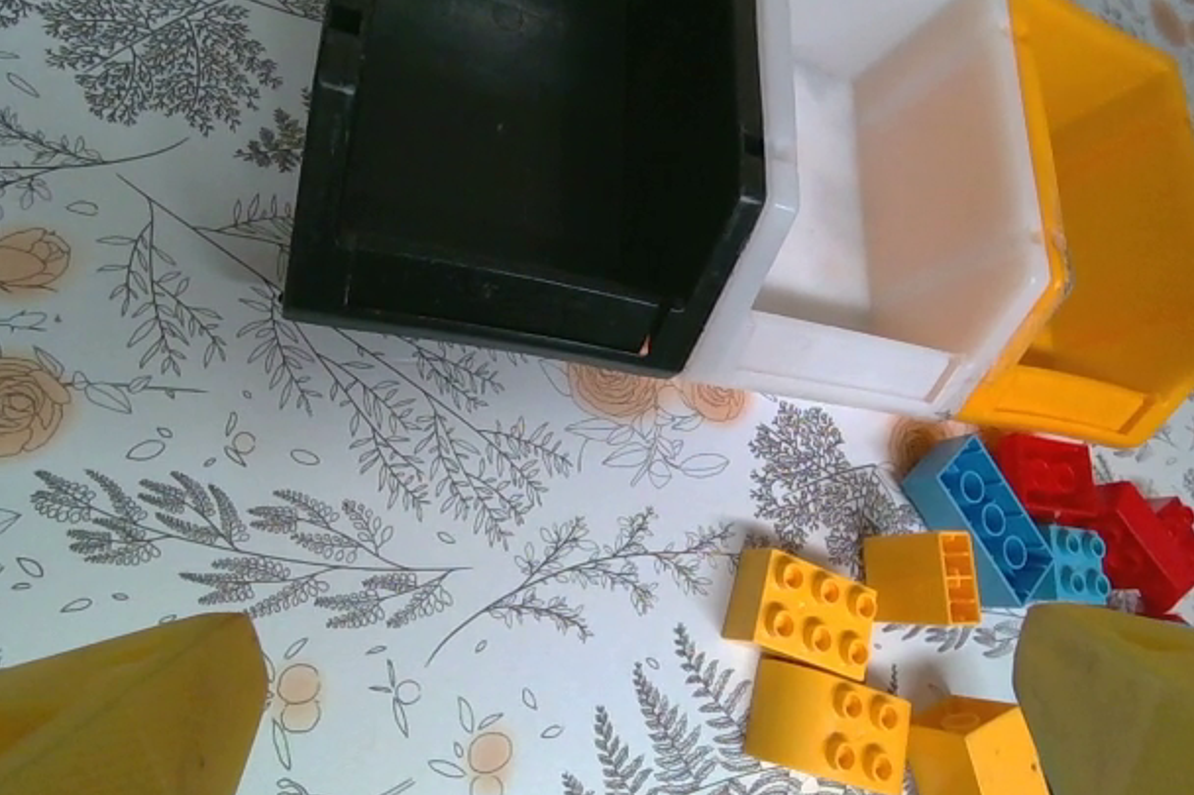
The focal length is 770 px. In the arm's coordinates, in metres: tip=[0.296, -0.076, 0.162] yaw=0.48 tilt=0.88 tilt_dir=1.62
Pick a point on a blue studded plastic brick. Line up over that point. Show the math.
Blue studded plastic brick: at (959, 489)
Going straight down, the gripper lands at: (407, 631)
Offset right in the picture ≈ 0.206 m
Offset up in the picture ≈ 0.049 m
Picture right, in the arm's axes = (cos(yaw), sin(yaw)) = (cos(0.48), sin(0.48)) = (0.887, 0.462)
Picture up, in the arm's axes = (-sin(yaw), cos(yaw)) = (-0.462, 0.887)
Move = offset right * picture right + offset up * picture up = 0.206 * (0.887, 0.462) + 0.049 * (-0.462, 0.887) = (0.160, 0.139) m
Goal = tip + move = (0.296, -0.076) + (0.160, 0.139) = (0.456, 0.063) m
Length of the move = sqrt(0.160^2 + 0.139^2) = 0.212 m
Lined up to begin with (within 0.02 m)? 0.212 >= 0.02, so no
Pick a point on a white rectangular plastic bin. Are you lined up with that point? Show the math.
White rectangular plastic bin: at (880, 293)
Going straight down, the gripper lands at: (407, 631)
Offset right in the picture ≈ 0.189 m
Offset up in the picture ≈ 0.136 m
Picture right, in the arm's axes = (cos(yaw), sin(yaw)) = (cos(0.48), sin(0.48)) = (0.887, 0.462)
Picture up, in the arm's axes = (-sin(yaw), cos(yaw)) = (-0.462, 0.887)
Move = offset right * picture right + offset up * picture up = 0.189 * (0.887, 0.462) + 0.136 * (-0.462, 0.887) = (0.105, 0.208) m
Goal = tip + move = (0.296, -0.076) + (0.105, 0.208) = (0.401, 0.132) m
Length of the move = sqrt(0.105^2 + 0.208^2) = 0.233 m
Lined up (within 0.02 m)? 0.233 >= 0.02, so no
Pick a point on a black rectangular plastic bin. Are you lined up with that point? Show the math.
Black rectangular plastic bin: at (535, 163)
Going straight down, the gripper lands at: (407, 631)
Offset right in the picture ≈ 0.031 m
Offset up in the picture ≈ 0.159 m
Picture right, in the arm's axes = (cos(yaw), sin(yaw)) = (cos(0.48), sin(0.48)) = (0.887, 0.462)
Picture up, in the arm's axes = (-sin(yaw), cos(yaw)) = (-0.462, 0.887)
Move = offset right * picture right + offset up * picture up = 0.031 * (0.887, 0.462) + 0.159 * (-0.462, 0.887) = (-0.046, 0.155) m
Goal = tip + move = (0.296, -0.076) + (-0.046, 0.155) = (0.250, 0.079) m
Length of the move = sqrt((-0.046)^2 + 0.155^2) = 0.162 m
Lined up (within 0.02 m)? 0.162 >= 0.02, so no
